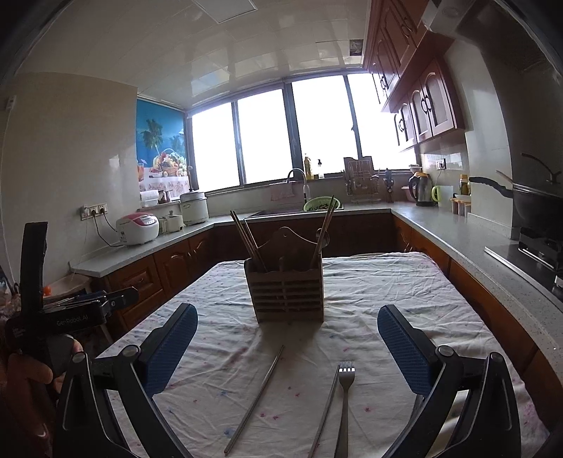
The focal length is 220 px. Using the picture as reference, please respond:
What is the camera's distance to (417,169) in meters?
1.785

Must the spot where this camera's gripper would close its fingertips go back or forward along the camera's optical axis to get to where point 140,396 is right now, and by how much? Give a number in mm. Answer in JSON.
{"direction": "back", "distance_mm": 87}

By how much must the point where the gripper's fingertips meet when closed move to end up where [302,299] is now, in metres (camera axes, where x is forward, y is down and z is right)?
(0.280, 0.074, 0.031)

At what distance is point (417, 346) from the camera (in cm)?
6.8

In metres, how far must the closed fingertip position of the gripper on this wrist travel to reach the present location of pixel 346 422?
0.202

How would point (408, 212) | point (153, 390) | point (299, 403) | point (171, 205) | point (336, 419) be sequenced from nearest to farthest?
point (153, 390) → point (336, 419) → point (299, 403) → point (408, 212) → point (171, 205)

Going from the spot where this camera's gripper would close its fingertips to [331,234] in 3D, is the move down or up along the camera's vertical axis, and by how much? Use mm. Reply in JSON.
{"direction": "up", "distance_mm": 93}

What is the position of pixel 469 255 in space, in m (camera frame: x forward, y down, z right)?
(0.449, 0.040, 0.517)

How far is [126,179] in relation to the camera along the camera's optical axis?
4.684ft

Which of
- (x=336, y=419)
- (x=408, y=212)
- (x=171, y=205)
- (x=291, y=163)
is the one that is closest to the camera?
(x=336, y=419)

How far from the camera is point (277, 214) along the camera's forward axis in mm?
1862

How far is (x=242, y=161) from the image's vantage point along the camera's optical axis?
7.761 feet

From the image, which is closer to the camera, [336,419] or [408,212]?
[336,419]

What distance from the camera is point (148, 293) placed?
42.35 inches

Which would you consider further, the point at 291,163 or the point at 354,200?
the point at 291,163

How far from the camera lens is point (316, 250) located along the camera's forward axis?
1.346 ft

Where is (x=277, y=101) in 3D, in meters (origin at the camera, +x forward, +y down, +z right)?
(2.088, -1.592, -0.099)

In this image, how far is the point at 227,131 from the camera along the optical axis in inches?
90.90

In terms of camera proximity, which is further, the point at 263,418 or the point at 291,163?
the point at 291,163

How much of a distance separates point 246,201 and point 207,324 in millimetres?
1971

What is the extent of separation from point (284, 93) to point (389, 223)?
5.934ft

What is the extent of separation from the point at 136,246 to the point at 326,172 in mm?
1872

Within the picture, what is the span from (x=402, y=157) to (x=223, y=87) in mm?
2131

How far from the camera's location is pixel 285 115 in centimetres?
210.7

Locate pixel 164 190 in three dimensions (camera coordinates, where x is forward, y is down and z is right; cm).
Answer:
(205.0, -56.3, -131.9)

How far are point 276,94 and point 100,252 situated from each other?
2.345 metres

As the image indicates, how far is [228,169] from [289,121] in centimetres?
90.8
